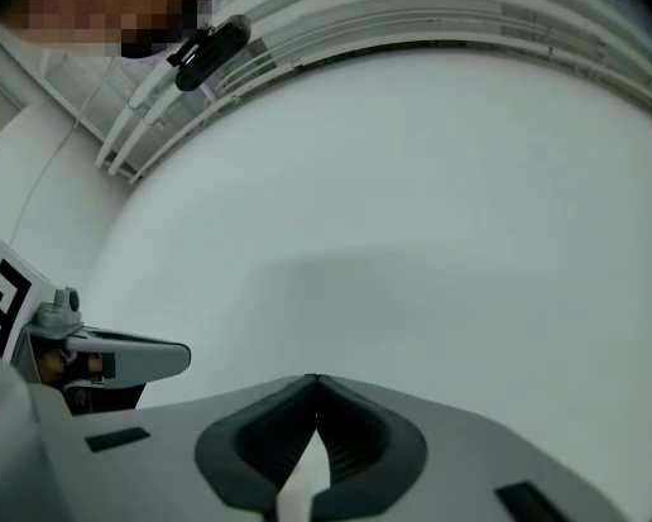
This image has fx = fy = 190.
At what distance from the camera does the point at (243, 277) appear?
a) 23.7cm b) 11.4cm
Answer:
a) 23.7cm
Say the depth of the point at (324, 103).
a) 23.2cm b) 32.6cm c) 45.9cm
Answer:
c) 45.9cm
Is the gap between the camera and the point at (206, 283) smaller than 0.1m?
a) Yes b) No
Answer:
b) No
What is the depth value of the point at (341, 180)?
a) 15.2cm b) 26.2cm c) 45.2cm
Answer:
b) 26.2cm
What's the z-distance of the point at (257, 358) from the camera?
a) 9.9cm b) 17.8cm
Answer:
b) 17.8cm
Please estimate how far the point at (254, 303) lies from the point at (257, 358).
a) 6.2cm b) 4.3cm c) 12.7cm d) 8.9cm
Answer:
a) 6.2cm
